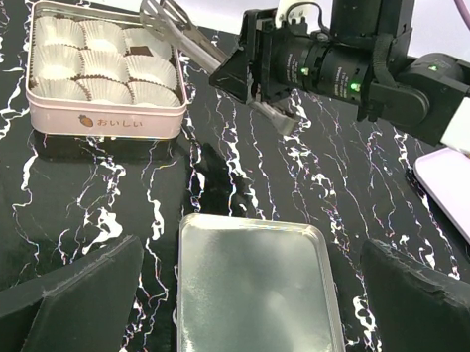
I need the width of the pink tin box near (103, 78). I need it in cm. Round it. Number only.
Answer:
19
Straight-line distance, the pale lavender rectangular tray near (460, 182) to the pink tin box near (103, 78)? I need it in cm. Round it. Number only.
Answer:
60
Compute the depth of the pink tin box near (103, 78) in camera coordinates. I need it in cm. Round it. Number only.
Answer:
49
